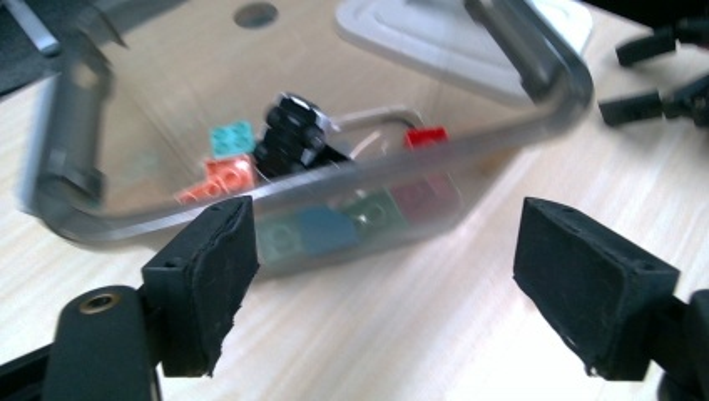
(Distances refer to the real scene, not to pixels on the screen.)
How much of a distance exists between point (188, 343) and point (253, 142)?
0.225 m

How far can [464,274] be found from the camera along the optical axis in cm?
25.0

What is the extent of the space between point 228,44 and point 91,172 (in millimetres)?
265

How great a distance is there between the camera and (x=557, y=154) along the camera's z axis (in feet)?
0.983

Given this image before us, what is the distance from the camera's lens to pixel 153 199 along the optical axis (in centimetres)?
21.6

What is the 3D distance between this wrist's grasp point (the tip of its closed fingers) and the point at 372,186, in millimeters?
29

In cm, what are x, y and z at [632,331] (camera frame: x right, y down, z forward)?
(5.2, 2.5, 6.7)

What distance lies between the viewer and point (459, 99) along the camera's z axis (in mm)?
332

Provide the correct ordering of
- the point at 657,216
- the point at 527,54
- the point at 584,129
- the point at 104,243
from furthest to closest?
the point at 584,129
the point at 657,216
the point at 527,54
the point at 104,243

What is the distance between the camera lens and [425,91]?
338 mm

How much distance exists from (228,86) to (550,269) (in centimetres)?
33.4

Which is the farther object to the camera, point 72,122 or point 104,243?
point 72,122

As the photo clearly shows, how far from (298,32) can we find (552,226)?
0.368 meters

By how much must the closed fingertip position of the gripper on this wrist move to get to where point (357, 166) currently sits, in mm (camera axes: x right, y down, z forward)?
(-8, -21, 26)

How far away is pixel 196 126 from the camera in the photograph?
1.008ft

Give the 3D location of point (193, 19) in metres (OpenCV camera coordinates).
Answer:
(-0.101, -0.114, 0.227)

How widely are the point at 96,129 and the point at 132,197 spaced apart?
0.038m

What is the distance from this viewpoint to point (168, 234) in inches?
5.21

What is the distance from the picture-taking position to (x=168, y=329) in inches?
2.72

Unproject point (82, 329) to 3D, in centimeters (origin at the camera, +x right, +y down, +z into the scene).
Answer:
(-4.4, 2.1, 5.9)

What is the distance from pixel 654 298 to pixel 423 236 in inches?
7.83

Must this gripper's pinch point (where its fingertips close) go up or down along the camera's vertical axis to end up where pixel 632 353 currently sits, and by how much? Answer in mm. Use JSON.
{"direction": "down", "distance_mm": 22}

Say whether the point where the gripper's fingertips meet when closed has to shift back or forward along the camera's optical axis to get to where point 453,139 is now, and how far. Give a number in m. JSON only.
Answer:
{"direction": "forward", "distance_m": 0.033}

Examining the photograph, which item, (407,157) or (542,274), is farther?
(407,157)

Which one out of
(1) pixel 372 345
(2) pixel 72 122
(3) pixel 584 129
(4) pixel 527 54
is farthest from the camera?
(3) pixel 584 129

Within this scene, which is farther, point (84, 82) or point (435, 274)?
point (435, 274)

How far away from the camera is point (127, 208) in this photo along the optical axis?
0.183m
